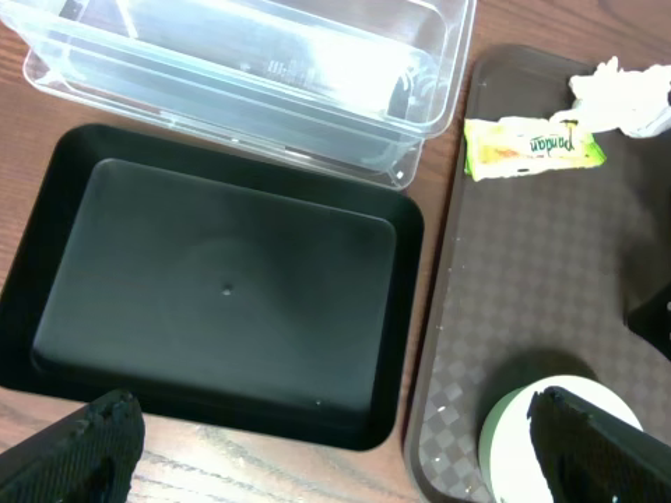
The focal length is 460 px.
In the wrist camera image, pointing straight at the tissue @ (x=619, y=97) requires the gripper to move up.
The fingertips would draw even with the tissue @ (x=619, y=97) after a forward move of 35.8 cm.
Along the tool axis, the black tray @ (x=213, y=277) sits beyond the tool tip by 23.1 cm.
From where the picture was taken, the brown serving tray @ (x=561, y=252) is about 39.2 cm away.
Measured left/right from the fingertips, the tissue @ (x=619, y=97) sits 25.9 cm to the right.
The TCP must translate sideways to align with the brown serving tray @ (x=561, y=252), by 19.7 cm to the right.
With respect to the gripper tips, the lateral displacement of the black tray @ (x=213, y=277) is 9.2 cm to the left.
